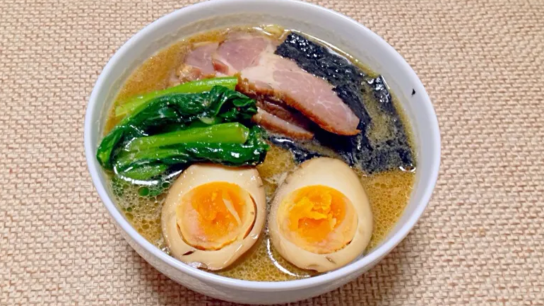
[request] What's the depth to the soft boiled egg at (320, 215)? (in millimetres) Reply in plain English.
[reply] The distance between the lens and the soft boiled egg at (320, 215) is 296 millimetres.
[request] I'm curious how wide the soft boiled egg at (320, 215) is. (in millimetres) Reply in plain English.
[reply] Measured across, the soft boiled egg at (320, 215) comes to 45 millimetres.
